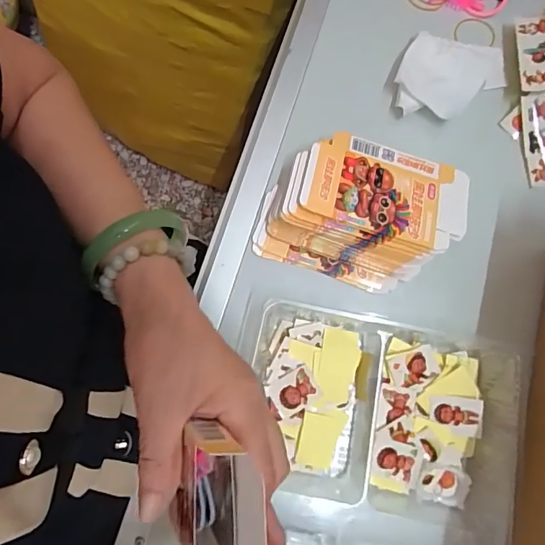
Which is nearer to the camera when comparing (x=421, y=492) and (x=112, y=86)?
(x=421, y=492)

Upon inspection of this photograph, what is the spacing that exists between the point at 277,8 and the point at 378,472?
55.7cm

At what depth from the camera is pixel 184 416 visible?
240 mm

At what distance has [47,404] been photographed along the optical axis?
0.24 metres

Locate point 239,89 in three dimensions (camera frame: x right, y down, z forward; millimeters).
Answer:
(-58, -321, 736)

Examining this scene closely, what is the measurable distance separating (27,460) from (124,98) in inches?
31.87

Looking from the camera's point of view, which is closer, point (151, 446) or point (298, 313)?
point (151, 446)

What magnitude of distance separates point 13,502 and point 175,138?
0.82 metres

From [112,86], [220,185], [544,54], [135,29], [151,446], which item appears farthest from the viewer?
[220,185]

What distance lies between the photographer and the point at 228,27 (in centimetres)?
62.1

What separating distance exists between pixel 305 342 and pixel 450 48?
33.1 cm

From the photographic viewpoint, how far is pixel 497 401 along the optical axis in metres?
0.36

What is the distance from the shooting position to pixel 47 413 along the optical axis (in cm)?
24.1

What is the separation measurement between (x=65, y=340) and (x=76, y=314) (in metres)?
0.02

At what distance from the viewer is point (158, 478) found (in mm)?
238

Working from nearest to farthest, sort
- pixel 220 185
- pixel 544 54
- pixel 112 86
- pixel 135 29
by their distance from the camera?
pixel 544 54, pixel 135 29, pixel 112 86, pixel 220 185

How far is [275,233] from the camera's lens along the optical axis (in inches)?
15.48

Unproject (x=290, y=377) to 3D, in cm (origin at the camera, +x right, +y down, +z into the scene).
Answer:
(1.5, 8.6, 38.2)

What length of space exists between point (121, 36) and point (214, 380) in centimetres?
71.2

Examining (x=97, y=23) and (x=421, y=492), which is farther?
(x=97, y=23)

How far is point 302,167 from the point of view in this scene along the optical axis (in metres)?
0.36

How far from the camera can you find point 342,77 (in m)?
0.54

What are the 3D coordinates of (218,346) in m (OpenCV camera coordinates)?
(-0.031, 0.041, 0.256)
